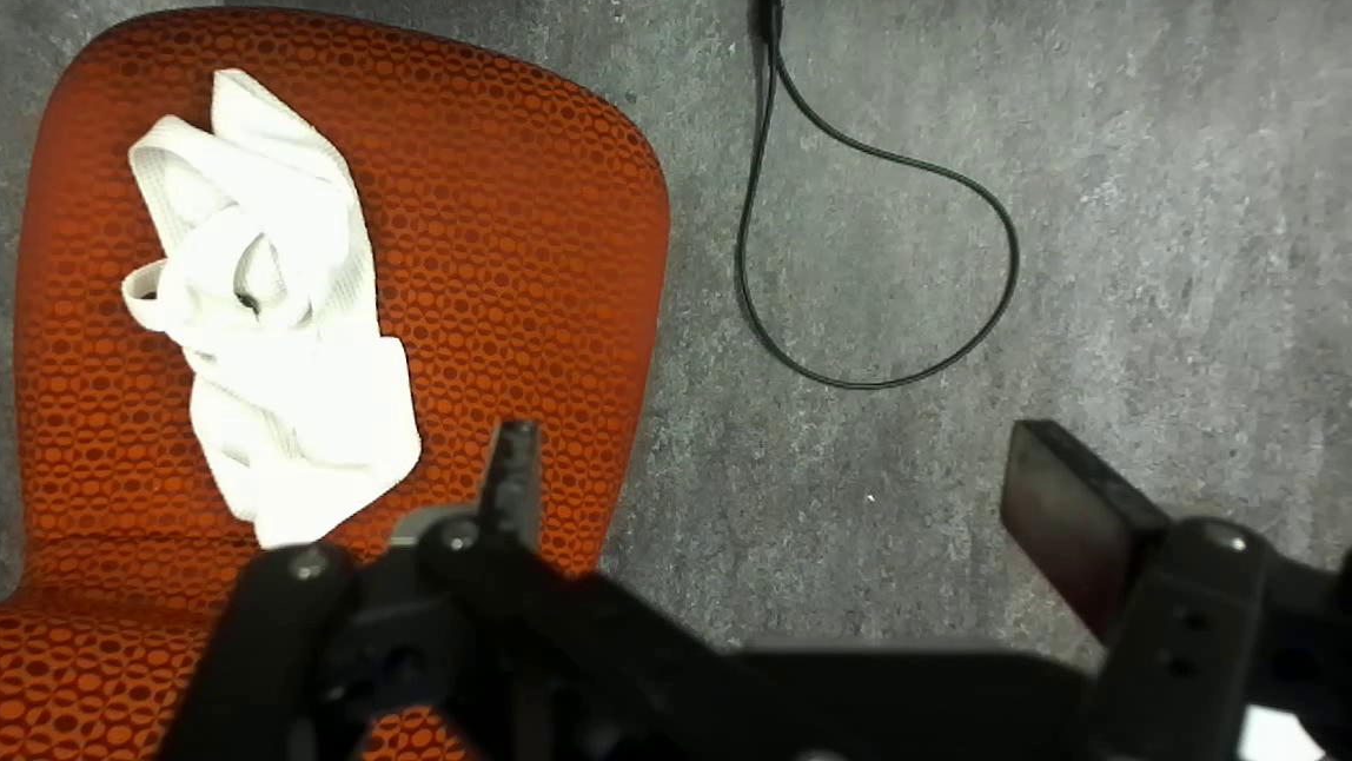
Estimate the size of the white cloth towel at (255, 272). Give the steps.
True size ~ 32.5 cm
Edge pixels: (178, 118), (370, 501)
Size in the image = sqrt((370 - 178)**2 + (501 - 118)**2) = 428 px
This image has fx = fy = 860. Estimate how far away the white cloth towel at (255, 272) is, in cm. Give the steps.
Distance = focal length * true size / size in the image = 860 * 32.5 / 428 = 65.3 cm
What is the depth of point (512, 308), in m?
0.72
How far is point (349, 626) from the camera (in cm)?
10.5
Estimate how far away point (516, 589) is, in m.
0.10
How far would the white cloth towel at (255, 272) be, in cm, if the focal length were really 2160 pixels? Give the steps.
Distance = focal length * true size / size in the image = 2160 * 32.5 / 428 = 164.0 cm
